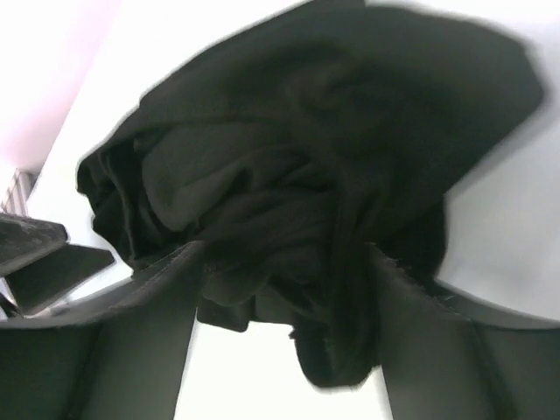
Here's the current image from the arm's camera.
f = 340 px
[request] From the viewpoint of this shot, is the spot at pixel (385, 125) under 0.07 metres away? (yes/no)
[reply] no
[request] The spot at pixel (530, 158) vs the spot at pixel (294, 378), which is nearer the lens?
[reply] the spot at pixel (530, 158)
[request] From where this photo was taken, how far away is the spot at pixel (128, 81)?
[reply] 0.356 metres
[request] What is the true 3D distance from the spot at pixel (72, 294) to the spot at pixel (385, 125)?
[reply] 0.363 metres
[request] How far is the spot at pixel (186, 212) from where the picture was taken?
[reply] 0.190 metres
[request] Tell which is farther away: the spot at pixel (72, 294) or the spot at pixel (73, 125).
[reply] the spot at pixel (73, 125)
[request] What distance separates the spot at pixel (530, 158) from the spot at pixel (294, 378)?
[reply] 0.155 metres
